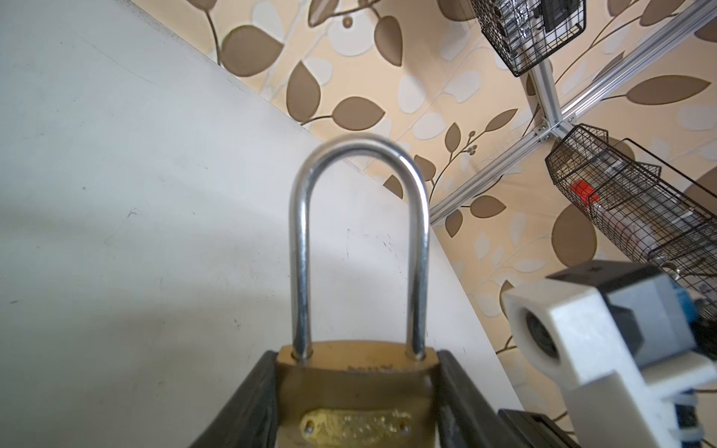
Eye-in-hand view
**Pixel (x=389, y=67) or pixel (x=600, y=327), which one's closer?**
Closer: pixel (x=600, y=327)

**In terms of distance to the camera, which is greater: pixel (x=132, y=18) or pixel (x=574, y=345)?**
Farther: pixel (x=132, y=18)

**Relative to pixel (x=638, y=316), how far back does pixel (x=106, y=402) sit? Report lengths in mm.**
Estimated 38 mm.

**Is pixel (x=161, y=66) less than 230 mm from the camera?**
no

